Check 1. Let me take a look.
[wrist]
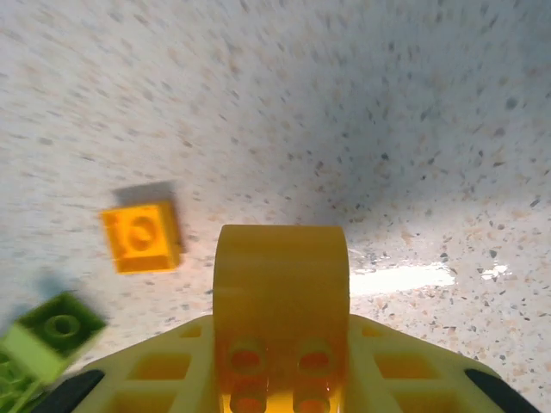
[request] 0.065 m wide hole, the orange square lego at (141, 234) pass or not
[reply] Yes.
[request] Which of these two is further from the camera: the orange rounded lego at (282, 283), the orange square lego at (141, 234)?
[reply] orange square lego
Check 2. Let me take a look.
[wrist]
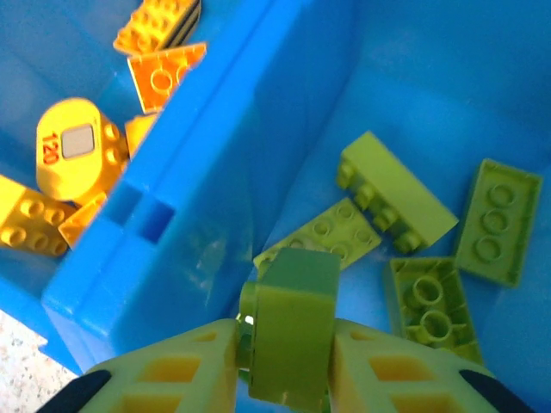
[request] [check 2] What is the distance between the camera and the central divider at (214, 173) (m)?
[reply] 0.10
